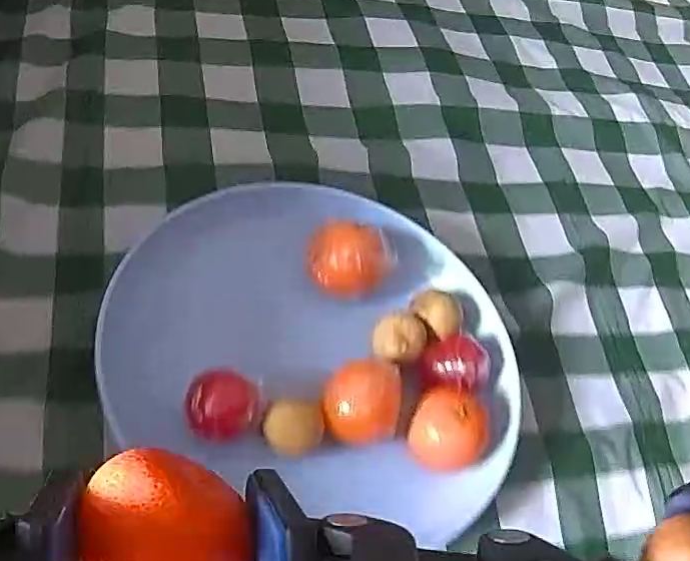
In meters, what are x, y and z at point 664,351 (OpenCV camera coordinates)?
(0.191, 0.039, 0.411)

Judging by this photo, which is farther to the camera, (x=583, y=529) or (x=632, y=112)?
(x=632, y=112)

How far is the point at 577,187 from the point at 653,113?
0.415 feet

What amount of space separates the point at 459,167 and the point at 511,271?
0.077m

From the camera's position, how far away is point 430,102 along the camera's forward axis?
0.473 metres

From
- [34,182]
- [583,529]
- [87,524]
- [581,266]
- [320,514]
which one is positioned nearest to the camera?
[87,524]

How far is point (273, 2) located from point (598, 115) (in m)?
0.245

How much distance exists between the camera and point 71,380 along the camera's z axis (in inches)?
11.97

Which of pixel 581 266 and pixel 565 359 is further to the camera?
pixel 581 266

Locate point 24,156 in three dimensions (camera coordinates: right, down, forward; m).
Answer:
(-0.167, -0.067, 0.364)

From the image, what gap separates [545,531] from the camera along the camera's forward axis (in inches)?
12.80

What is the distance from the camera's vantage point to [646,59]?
0.587 metres

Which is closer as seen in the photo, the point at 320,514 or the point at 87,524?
the point at 87,524

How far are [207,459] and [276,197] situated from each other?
0.137 meters

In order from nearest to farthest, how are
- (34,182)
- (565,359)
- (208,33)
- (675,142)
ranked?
1. (34,182)
2. (565,359)
3. (208,33)
4. (675,142)

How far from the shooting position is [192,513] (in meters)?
0.119

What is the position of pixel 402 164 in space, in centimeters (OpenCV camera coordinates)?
(3.5, -6.8, 44.2)

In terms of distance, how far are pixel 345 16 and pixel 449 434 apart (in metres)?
0.320

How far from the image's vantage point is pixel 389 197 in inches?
16.66

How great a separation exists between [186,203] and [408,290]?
0.116 m

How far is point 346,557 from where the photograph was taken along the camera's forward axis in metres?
0.100

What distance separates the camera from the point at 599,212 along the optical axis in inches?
18.18

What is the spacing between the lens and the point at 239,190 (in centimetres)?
36.1
